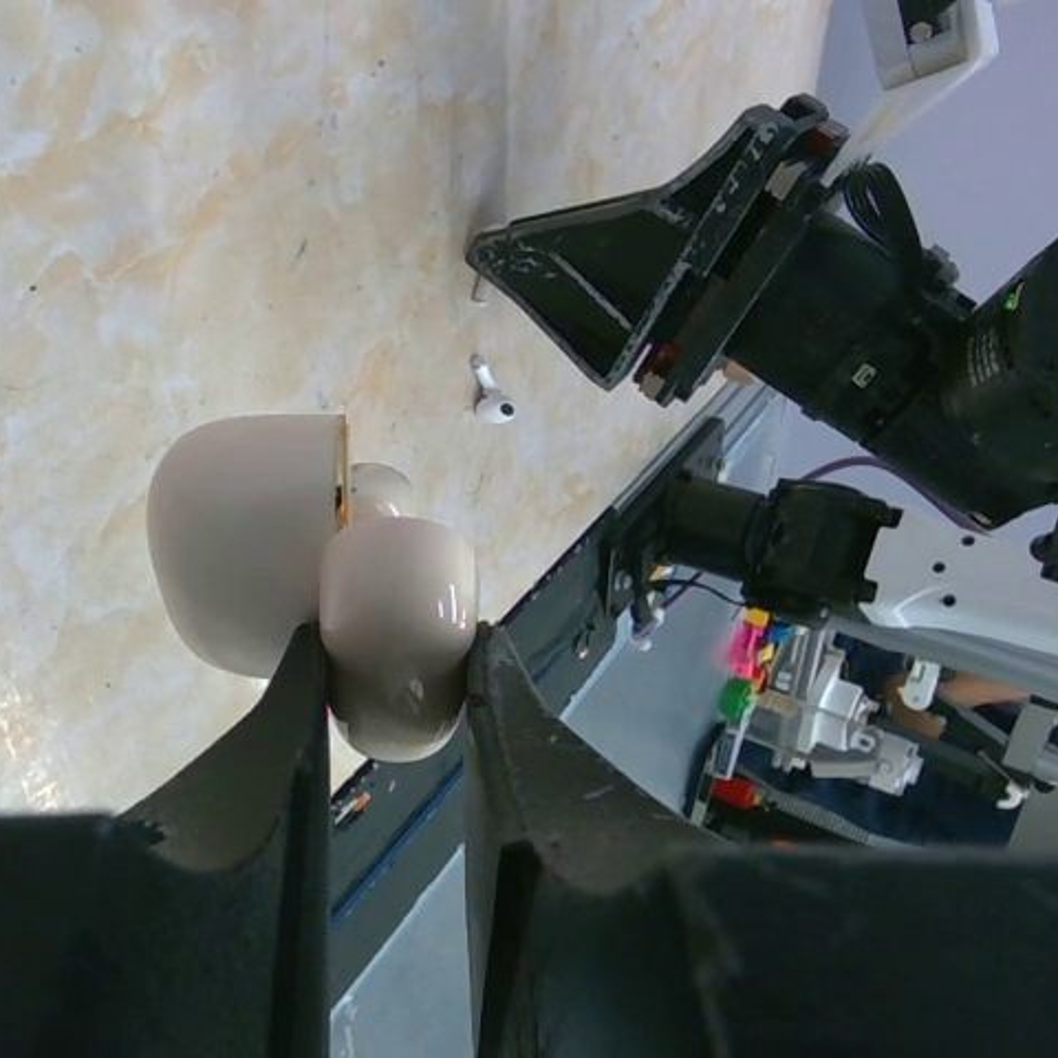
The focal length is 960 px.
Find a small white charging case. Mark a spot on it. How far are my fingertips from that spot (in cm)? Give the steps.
Where the fingertips would meet: at (408, 653), depth: about 14.9 cm
Small white charging case: at (400, 616), depth: about 12.2 cm
Ahead = object depth - fingertip depth = 12.2 - 14.9 = -2.7 cm
Right of the fingertips: about -0.1 cm
Down from the fingertips: about -0.8 cm
Distance = sqrt(ahead^2 + right^2 + down^2) = sqrt((-2.7)^2 + (-0.1)^2 + (-0.8)^2) = 2.8 cm
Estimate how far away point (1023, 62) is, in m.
0.677
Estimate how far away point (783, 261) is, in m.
0.300
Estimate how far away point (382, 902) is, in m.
0.469
